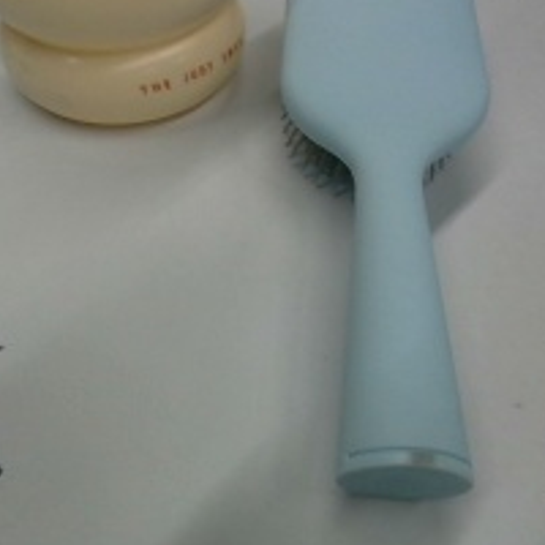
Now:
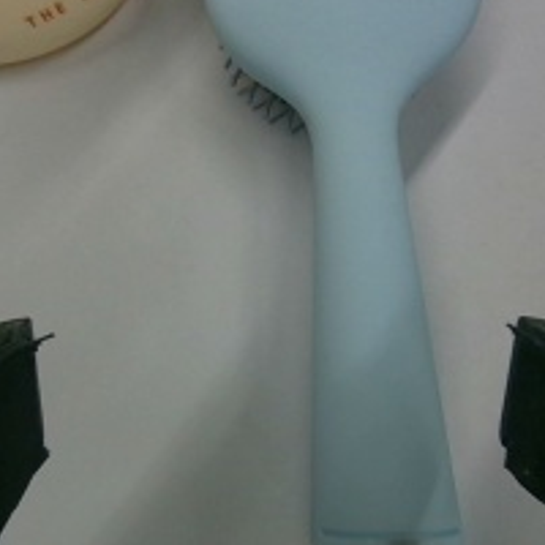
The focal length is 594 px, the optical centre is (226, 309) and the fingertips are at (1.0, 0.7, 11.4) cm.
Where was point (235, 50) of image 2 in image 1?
[296, 112]
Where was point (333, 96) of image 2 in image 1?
[372, 149]
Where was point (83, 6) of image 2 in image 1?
[184, 87]
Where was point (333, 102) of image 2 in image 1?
[372, 153]
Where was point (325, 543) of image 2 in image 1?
[350, 468]
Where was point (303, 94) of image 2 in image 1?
[347, 145]
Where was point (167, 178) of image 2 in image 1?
[230, 216]
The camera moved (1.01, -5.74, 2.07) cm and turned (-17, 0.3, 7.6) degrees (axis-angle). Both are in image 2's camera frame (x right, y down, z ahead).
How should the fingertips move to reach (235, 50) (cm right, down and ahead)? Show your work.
In image 1: (296, 112)
Lens distortion: small
Corrected for the turn = (296, 112) rotated by (17, -0.3, -7.6) degrees = (260, -121)
Shift in y = -121 - 50 = -171 px
Pixels from centre = -121 - 309 = -430 px
Depth = (focal length * move down - pixels from centre * move ahead) / shift = (594 * (-5.74) - (-430) * 2.07) / (-171) = (-3409.56 - (-890.1)) / (-171) = -2519.46 / (-171) = 14.7 cm
Right of the camera = (x - centre x) * depth / focal length = (235 - 226) * 14.7 / 594 = 0.2 cm
Down from the camera = (y - centre y) * depth / focal length = (50 - 309) * 14.7 / 594 = -6.4 cm
From the fingertips = (right, down, depth) - fingertips = (0.2, -6.4, 14.7) - (1.0, 0.7, 11.4) = (-0.8, -7.1, 3.3) cm
Between the fingers? no
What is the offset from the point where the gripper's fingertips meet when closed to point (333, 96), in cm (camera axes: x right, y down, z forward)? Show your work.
In image 1: (372, 149)
Lens distortion: small
Corrected for the turn = (372, 149) rotated by (17, -0.3, -7.6) degrees = (351, -84)
Shift in y = -84 - 96 = -180 px
Pixels from centre = -84 - 309 = -393 px
Depth = (focal length * move down - pixels from centre * move ahead) / shift = (594 * (-5.74) - (-393) * 2.07) / (-180) = (-3409.56 - (-813.51)) / (-180) = -2596.05 / (-180) = 14.4 cm
Right of the camera = (x - centre x) * depth / focal length = (333 - 226) * 14.4 / 594 = 2.6 cm
Down from the camera = (y - centre y) * depth / focal length = (96 - 309) * 14.4 / 594 = -5.2 cm
From the fingertips = (right, down, depth) - fingertips = (2.6, -5.2, 14.4) - (1.0, 0.7, 11.4) = (1.6, -5.9, 3.0) cm
Between the fingers? no
